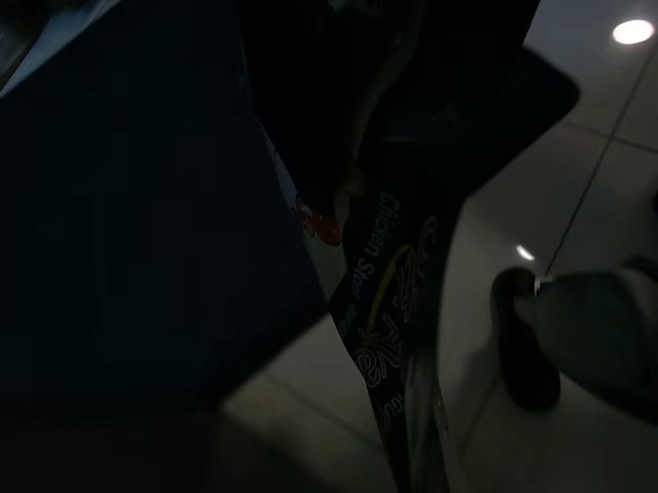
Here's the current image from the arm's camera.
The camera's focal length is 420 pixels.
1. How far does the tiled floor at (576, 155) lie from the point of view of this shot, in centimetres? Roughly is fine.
The estimated depth of the tiled floor at (576, 155) from the camera is 58 cm.
